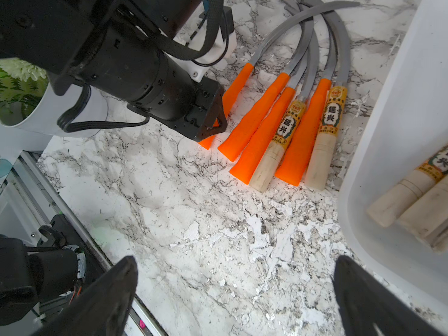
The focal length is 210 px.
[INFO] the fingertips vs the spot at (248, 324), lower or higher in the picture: Higher.
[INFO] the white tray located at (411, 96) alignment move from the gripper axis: Right by 8.7 inches; up by 1.3 inches.
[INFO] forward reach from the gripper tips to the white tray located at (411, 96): 7.5 inches.
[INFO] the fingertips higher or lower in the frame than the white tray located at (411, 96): Lower.
